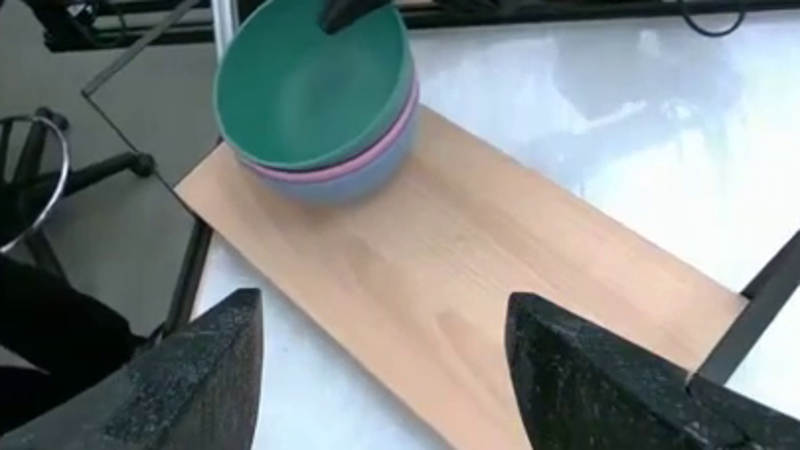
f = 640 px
Input: quick check: gripper to the left of the pink bowl near (291, 176)?
1. Yes
2. No
Output: 2.
Input: Is moving the gripper left a move away from the green bowl near (313, 87)?
1. No
2. Yes
Output: 1.
Input: Does the green bowl near (313, 87) need to move down or up in the image so that it reaches the pink bowl near (291, 176)?
1. up
2. down
Output: 2.
